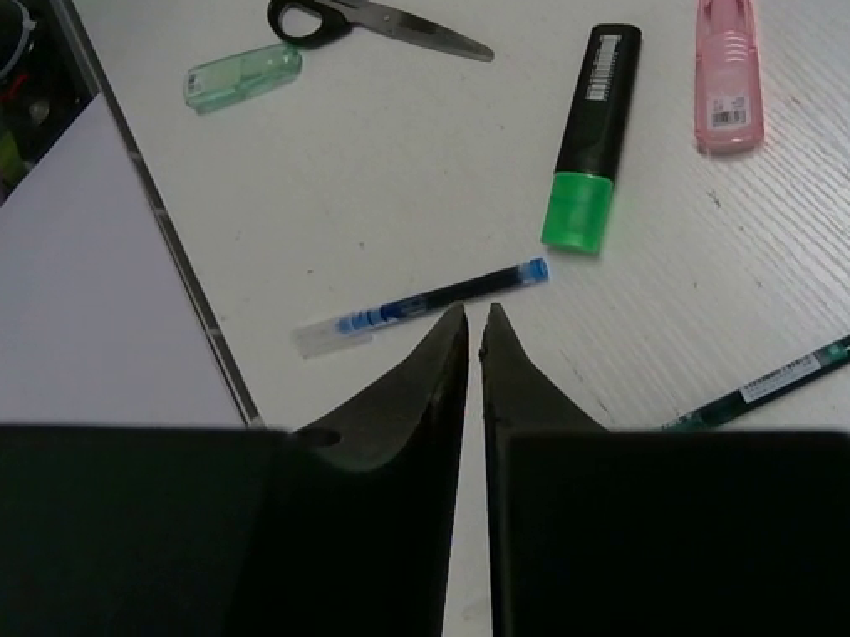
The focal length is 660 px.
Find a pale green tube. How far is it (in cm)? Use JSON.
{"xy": [243, 81], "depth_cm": 39.0}
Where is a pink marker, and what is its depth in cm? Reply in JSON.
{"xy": [728, 57], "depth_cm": 27.1}
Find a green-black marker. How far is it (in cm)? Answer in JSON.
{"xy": [590, 136], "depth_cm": 28.7}
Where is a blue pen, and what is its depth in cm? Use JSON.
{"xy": [421, 305], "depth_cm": 31.5}
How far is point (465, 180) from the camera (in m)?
0.326
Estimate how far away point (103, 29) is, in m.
0.478
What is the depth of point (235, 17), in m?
0.421
